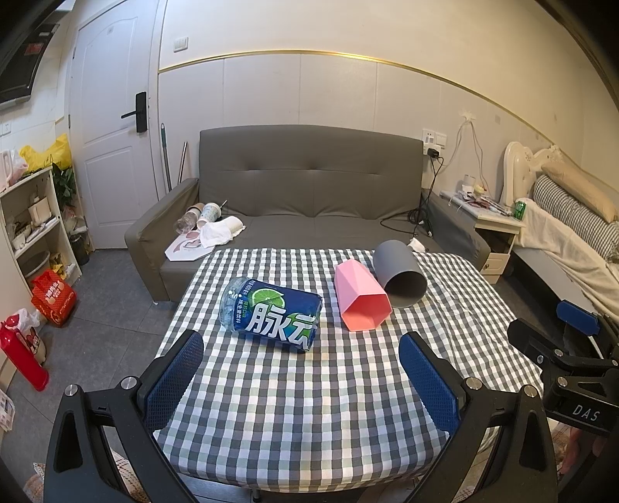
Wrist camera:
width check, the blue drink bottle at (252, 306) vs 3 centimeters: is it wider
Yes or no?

Yes.

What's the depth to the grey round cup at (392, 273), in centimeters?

31.6 centimeters.

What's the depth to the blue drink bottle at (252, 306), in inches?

9.9 inches.

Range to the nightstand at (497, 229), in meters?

0.969 meters.

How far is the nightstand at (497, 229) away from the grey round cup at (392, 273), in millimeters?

1179 millimeters.

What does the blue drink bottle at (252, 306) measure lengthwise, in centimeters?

11.2 centimeters.

